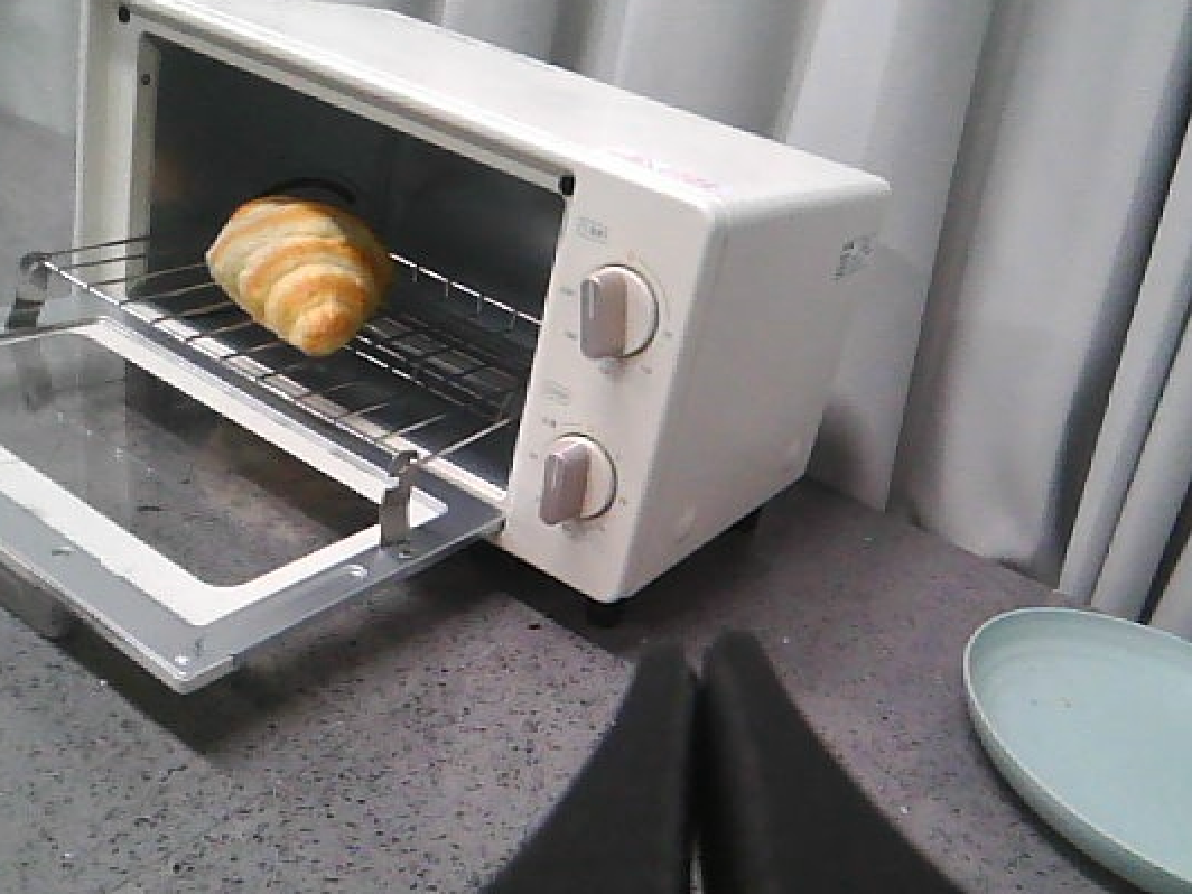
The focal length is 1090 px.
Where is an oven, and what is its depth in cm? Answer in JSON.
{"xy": [585, 379], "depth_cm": 45.5}
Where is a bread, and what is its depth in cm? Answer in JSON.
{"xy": [301, 265], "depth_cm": 51.3}
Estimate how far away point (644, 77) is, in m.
0.707
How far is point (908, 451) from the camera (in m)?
0.716
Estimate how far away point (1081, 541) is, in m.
0.656
